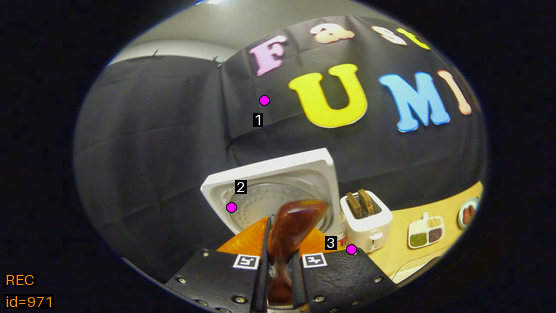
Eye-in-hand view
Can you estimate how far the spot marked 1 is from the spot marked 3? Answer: Roughly 74.5cm.
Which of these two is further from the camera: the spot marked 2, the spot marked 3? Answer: The spot marked 2.
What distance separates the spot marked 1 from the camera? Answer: That's 66.7cm.
